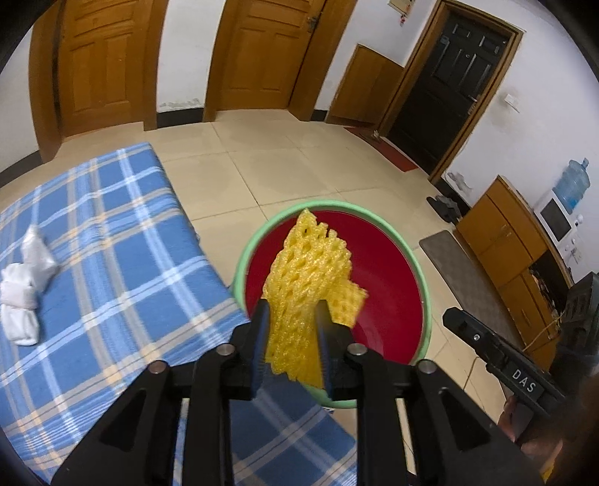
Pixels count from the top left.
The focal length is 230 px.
lens-to-spot at pixel (446, 266) distance: 119 centimeters
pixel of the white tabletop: Not in this picture
grey mat position in the image: (460, 269)
distance from camera to the spot at pixel (419, 365): 6 centimeters
the blue plaid tablecloth located at (112, 242) z-depth: 16 centimeters
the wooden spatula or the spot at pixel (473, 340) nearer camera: Can't see any wooden spatula
red bucket (x, y): (389, 277)
